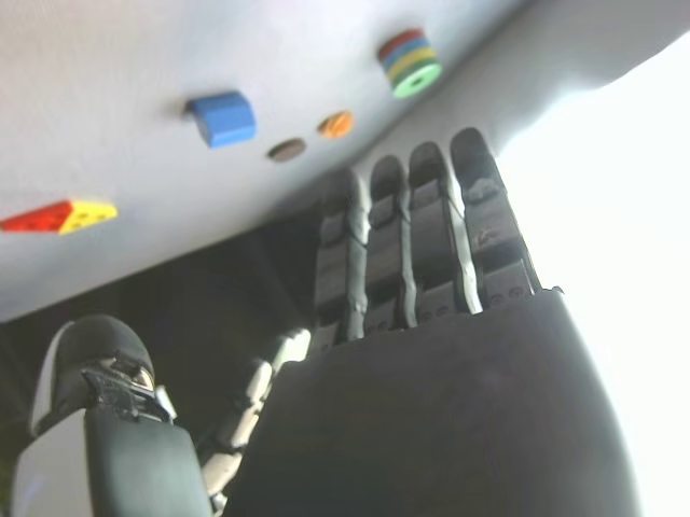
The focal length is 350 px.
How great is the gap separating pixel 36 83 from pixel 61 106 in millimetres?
24

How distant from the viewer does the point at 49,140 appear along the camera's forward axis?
0.212 meters

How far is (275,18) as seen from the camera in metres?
0.211

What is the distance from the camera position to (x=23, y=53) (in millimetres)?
151

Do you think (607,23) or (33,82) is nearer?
(33,82)

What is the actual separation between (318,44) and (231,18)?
7.9 cm

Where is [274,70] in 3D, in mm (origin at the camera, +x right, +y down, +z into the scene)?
(-70, -150, 260)

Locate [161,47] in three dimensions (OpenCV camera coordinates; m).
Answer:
(-0.112, -0.122, 0.189)

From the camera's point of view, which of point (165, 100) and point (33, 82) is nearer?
point (33, 82)

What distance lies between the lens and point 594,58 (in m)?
0.319

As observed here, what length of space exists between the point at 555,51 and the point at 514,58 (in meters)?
0.045

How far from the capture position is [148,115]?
23.8 centimetres

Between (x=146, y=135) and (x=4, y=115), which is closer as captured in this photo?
(x=4, y=115)

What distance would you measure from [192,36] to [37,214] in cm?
20.4

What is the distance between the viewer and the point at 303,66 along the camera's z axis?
274 mm

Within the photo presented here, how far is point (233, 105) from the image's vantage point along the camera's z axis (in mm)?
254

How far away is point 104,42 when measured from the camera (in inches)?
6.58

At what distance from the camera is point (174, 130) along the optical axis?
0.270 m

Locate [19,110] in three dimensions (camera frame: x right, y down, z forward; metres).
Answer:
(-0.183, -0.086, 0.180)

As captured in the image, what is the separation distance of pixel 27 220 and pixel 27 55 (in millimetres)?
176

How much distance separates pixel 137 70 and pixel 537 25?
0.354 meters
